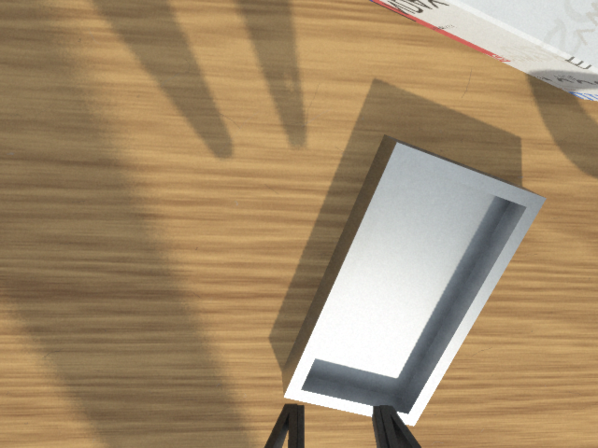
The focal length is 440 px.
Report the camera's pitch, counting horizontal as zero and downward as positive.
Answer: approx. 68°
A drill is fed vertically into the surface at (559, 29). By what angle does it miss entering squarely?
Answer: approx. 0°
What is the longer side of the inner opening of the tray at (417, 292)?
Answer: approx. 3 inches
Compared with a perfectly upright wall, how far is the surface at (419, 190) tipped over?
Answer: approx. 90°
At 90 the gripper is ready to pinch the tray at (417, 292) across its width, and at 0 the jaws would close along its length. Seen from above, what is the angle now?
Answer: approx. 70°
